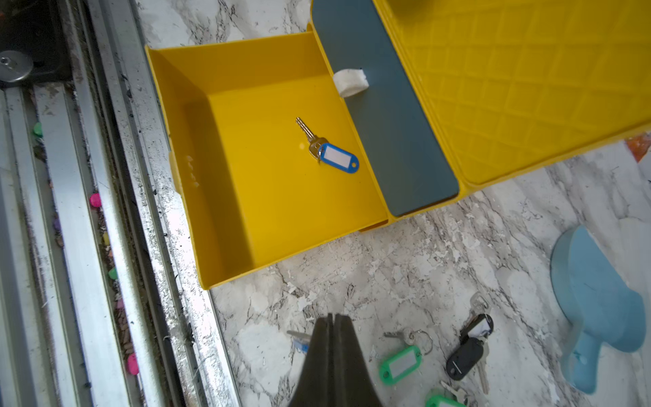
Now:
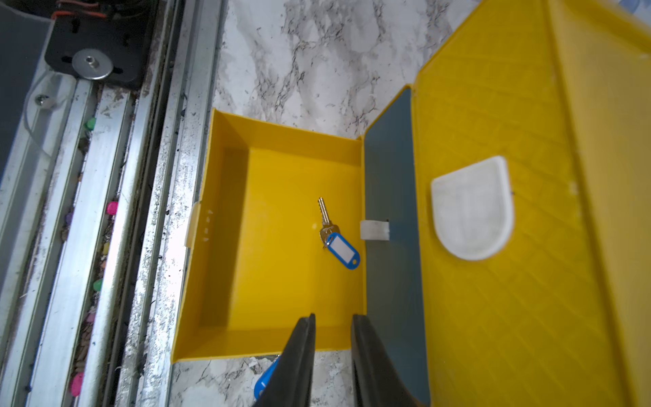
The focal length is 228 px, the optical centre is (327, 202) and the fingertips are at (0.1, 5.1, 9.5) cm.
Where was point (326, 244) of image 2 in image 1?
[320, 157]
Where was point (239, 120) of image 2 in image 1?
[179, 54]
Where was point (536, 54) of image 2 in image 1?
out of view
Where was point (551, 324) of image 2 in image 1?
out of view
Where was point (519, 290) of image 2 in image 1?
out of view
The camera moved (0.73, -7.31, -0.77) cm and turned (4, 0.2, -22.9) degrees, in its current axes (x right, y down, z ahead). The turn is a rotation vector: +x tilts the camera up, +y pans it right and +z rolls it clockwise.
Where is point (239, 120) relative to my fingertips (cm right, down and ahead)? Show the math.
Same point in image 1: (179, 54)
Lens distortion: small
Without the rotation = (179, 54) rotated by (-4, -0.2, 22.9) degrees = (248, 32)
Shift in y = 32 - 120 = -88 px
Pixels from centre = 32 - 202 = -170 px
Depth = (focal length × move down - pixels from centre × move ahead) / shift = (228 × (-7.31) - (-170) × (-0.77)) / (-88) = (-1666.68 - 130.9) / (-88) = -1797.58 / (-88) = 20.4 cm
Right of the camera ≈ -7.9 cm
Down from the camera ≈ -6.8 cm
Offset = (right, down, depth) - fingertips = (-7.9, -6.8, 20.4) - (0.1, 5.1, 9.5) = (-8.0, -11.9, 10.9) cm
Between the fingers? no
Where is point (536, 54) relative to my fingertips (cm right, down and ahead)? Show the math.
Same point in image 1: out of view, so can't triangulate
Depth by eye ≈ 8.6 cm
Right of the camera ≈ 7.9 cm
Down from the camera ≈ -5.2 cm
Offset = (right, down, depth) - fingertips = (7.9, -5.2, 8.6) - (0.1, 5.1, 9.5) = (7.8, -10.3, -0.9) cm
Between the fingers? no
